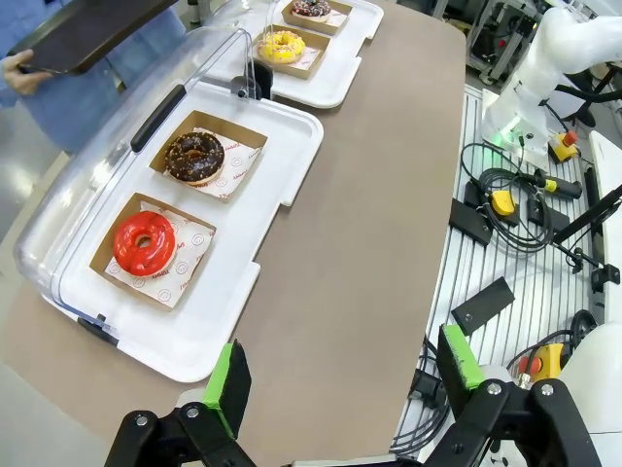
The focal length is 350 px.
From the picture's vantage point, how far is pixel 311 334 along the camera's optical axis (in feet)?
1.477

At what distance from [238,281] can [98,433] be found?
291 mm

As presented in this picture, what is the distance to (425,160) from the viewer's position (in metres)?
0.595

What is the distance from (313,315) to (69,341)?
1.146 feet

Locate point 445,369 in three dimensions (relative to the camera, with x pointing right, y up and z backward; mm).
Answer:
(52, -50, -122)

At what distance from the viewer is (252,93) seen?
0.558 meters

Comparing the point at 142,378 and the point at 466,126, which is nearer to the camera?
the point at 142,378

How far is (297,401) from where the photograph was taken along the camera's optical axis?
41.2 cm

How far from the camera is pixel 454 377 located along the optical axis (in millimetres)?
110

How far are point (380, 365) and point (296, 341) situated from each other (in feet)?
0.383

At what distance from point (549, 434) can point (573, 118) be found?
2467 mm

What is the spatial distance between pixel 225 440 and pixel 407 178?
0.547 meters

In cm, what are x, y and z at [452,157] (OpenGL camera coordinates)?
(26.6, 15.1, -60.9)

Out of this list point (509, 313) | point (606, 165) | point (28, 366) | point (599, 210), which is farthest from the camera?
point (606, 165)

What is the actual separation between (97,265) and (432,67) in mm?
784

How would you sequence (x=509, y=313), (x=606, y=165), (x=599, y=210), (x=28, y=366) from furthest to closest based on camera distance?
(x=606, y=165), (x=509, y=313), (x=599, y=210), (x=28, y=366)

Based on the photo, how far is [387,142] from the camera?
23.64 inches

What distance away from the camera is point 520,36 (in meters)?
1.753

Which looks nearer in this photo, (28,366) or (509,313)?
(28,366)

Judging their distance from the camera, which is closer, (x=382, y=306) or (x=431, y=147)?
(x=382, y=306)

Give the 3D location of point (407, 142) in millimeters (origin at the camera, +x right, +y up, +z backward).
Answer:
(178, 174, -608)

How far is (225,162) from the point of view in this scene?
0.533m

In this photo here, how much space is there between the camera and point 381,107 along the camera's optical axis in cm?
63.6
